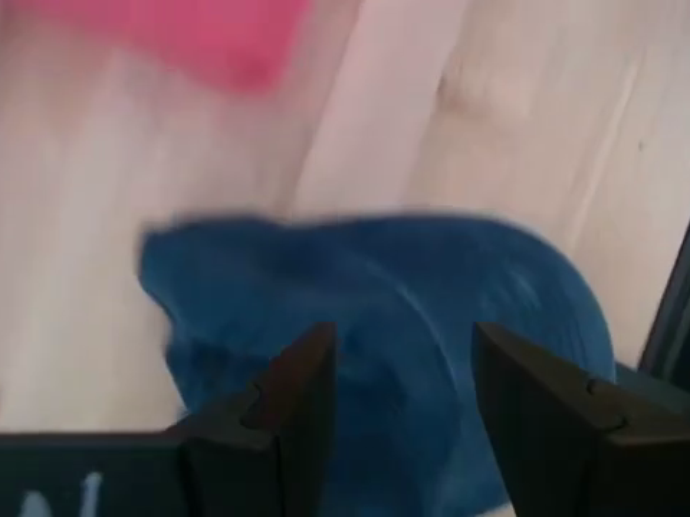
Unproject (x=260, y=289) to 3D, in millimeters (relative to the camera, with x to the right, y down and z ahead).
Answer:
(-31, 12, 176)

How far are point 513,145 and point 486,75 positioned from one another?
3.8cm

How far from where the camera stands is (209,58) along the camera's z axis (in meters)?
0.211

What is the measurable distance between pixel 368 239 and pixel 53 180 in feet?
0.461

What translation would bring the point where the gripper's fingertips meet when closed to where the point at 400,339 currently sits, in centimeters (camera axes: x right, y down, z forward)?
(0.8, 1.3, 7.8)

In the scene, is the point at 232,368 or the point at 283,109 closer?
the point at 232,368

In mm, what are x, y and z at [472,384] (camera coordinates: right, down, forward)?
(55, 54, 198)

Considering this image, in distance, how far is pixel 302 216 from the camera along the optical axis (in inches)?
8.78

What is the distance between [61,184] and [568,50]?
0.826ft

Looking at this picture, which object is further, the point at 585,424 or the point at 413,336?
the point at 413,336

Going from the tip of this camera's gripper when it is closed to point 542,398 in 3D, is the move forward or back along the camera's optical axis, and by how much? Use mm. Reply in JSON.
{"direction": "back", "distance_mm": 39}

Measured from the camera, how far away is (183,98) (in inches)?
8.31

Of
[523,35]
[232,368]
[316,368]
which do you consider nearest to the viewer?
[316,368]

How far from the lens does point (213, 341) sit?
0.574 ft

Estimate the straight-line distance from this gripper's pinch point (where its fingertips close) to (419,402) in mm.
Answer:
87

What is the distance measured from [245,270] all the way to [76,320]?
3.68 inches

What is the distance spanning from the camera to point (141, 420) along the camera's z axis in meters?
0.223

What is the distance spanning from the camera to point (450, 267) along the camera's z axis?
208 millimetres

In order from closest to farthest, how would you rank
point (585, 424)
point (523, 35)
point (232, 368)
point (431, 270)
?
point (585, 424), point (232, 368), point (431, 270), point (523, 35)

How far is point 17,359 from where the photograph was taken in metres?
0.213

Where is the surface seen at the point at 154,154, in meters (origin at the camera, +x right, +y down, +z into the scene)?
(-0.085, -0.047, 0.212)

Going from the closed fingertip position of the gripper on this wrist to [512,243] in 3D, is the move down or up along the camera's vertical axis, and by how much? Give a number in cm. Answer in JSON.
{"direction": "up", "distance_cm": 2.7}

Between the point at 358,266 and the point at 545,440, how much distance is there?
0.444ft

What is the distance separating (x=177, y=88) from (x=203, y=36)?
2.6 cm

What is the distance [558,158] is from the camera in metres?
0.239

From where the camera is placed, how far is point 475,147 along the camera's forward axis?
23.2 cm

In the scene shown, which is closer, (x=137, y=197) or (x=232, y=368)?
(x=232, y=368)
